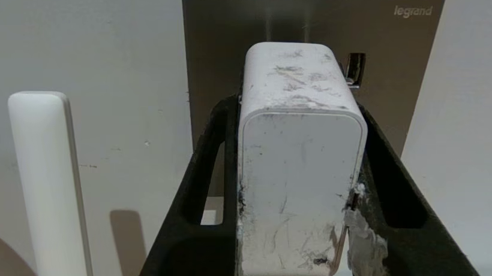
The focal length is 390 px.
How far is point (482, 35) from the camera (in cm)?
15.0
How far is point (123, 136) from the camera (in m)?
0.17
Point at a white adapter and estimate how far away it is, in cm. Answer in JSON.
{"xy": [299, 169], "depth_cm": 9.5}
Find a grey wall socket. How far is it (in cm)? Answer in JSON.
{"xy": [313, 18], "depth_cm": 13.4}
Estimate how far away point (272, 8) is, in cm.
13.1
